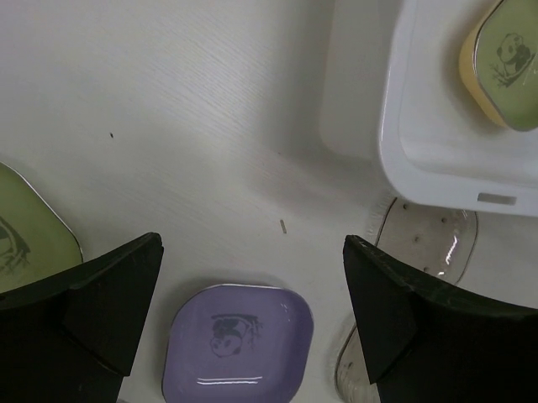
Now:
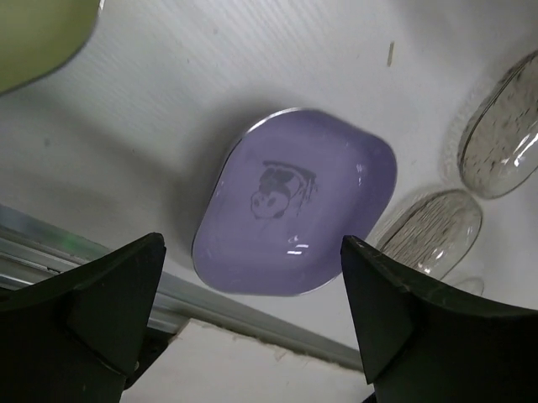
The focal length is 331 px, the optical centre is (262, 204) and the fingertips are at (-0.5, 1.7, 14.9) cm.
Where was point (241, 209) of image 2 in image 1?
[205, 353]
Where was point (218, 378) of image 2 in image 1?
out of view
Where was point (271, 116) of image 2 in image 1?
[207, 288]
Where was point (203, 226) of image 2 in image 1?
[168, 367]
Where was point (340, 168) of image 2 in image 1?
[272, 309]
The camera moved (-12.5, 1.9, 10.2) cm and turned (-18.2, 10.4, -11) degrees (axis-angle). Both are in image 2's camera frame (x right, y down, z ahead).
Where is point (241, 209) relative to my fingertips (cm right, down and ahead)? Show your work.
In image 1: (205, 353)
Lens distortion: small
Without the rotation = (205, 353) rotated by (18.2, -10.4, 11) degrees = (130, 225)
Parallax in x = 130 - 241 = -111 px
Pixels from centre = 130 - 262 = -132 px
Depth = (focal length * move right - pixels from centre * move ahead) / parallax = (331 * (-12.5) - (-132) * 10.2) / (-111) = (-4137.5 - (-1346.4)) / (-111) = -2791.1 / (-111) = 25.1 cm
Right of the camera = (x - centre x) * depth / focal length = (241 - 262) * 25.1 / 331 = -1.6 cm
Down from the camera = (y - centre y) * depth / focal length = (209 - 204) * 25.1 / 331 = 0.4 cm
From the fingertips = (right, down, depth) - fingertips = (-1.6, 0.4, 25.1) - (-0.5, 1.7, 14.9) = (-1.1, -1.3, 10.2) cm
Is that point where the fingertips would close? no
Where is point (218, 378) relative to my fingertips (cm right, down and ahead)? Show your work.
In image 1: out of view, so can't triangulate
Depth: about 34.9 cm
Right of the camera: about -4.7 cm
Down from the camera: about 18.5 cm
From the fingertips = (right, down, depth) - fingertips = (-4.7, 18.5, 34.9) - (-0.5, 1.7, 14.9) = (-4.2, 16.8, 20.0) cm
Is that point where the fingertips would close? no
